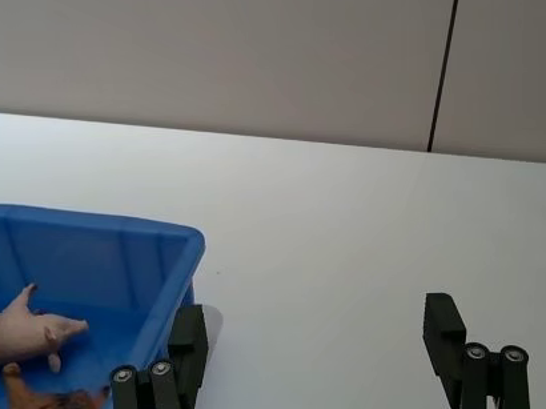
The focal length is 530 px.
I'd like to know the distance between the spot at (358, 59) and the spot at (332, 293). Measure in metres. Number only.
0.246
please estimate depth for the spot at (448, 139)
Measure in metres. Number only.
0.533
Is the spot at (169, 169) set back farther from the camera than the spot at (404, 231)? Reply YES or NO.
YES
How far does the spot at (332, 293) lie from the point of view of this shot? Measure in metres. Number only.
0.375
